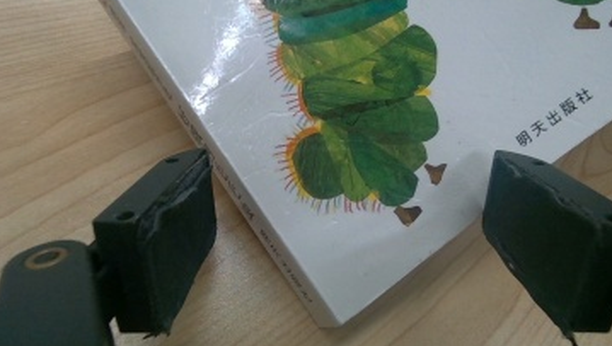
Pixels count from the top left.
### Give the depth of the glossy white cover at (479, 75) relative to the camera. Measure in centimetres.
Roughly 10.4 centimetres.

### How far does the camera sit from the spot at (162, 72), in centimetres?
About 10.1 centimetres from the camera.

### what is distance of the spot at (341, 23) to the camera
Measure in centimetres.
The spot at (341, 23) sits about 10.2 centimetres away.

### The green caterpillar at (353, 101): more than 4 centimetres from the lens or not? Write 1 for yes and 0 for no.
1

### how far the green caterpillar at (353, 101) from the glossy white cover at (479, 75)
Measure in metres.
~0.038 metres

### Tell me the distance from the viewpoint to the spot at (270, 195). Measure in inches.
Somewhere near 3.6 inches.

